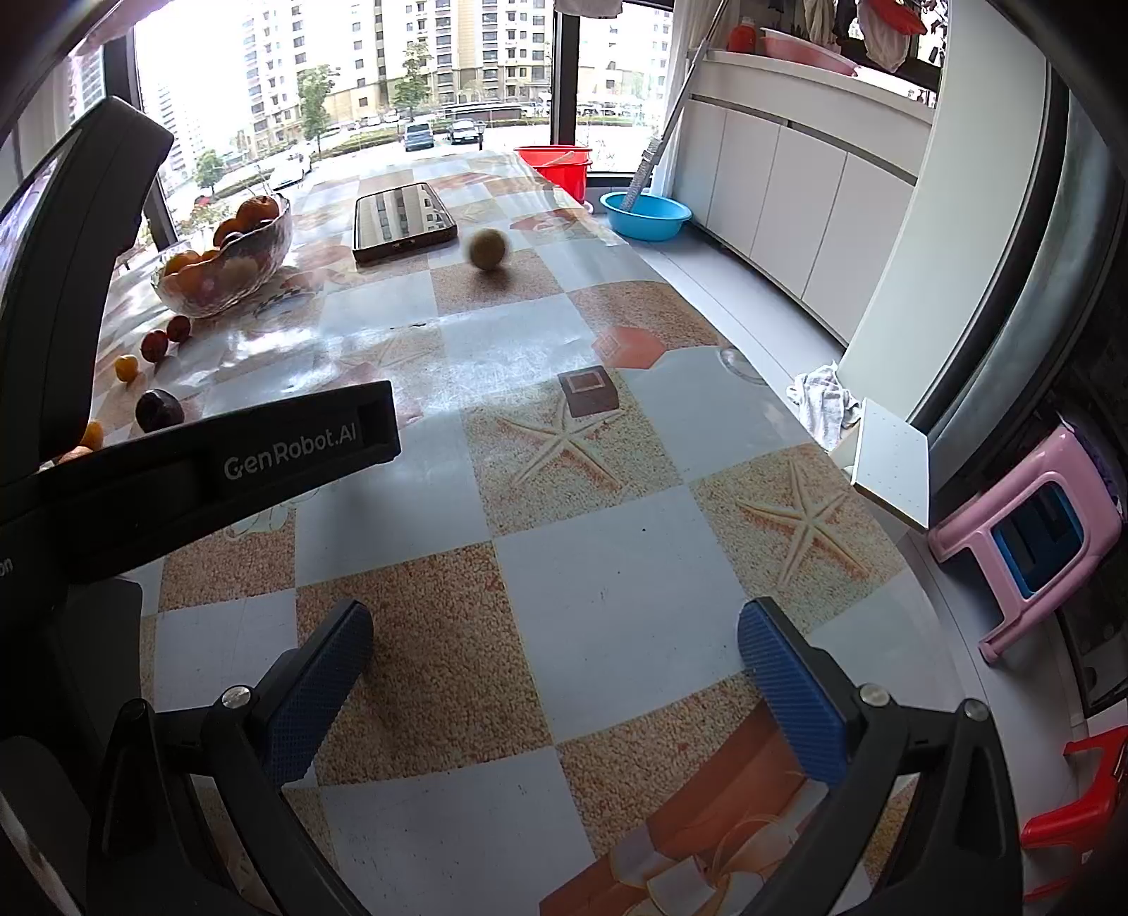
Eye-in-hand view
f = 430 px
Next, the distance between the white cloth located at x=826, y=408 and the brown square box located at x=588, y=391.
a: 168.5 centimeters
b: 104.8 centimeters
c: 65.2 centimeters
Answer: b
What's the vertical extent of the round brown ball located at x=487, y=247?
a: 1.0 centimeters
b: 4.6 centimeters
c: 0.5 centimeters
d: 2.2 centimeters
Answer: d
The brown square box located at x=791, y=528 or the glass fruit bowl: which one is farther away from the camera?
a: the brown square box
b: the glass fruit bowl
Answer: b
